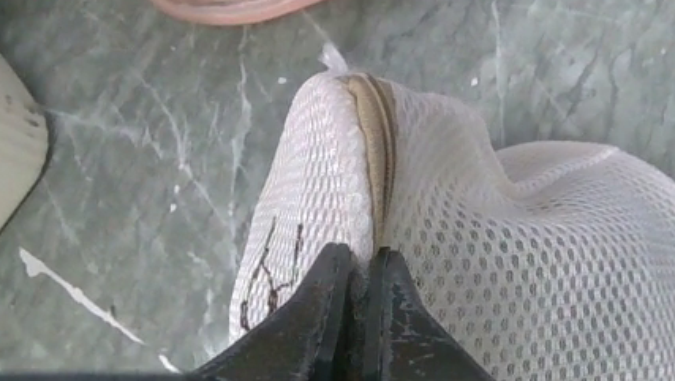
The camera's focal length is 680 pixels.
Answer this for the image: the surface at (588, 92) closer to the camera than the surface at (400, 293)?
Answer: No.
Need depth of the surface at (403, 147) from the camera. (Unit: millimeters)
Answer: 167 millimeters.
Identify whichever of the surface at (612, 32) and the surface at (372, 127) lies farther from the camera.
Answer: The surface at (612, 32).
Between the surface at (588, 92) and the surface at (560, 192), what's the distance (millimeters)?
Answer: 133 millimeters.
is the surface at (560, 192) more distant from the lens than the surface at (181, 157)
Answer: No.
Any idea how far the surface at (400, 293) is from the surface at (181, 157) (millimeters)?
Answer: 304 millimeters.
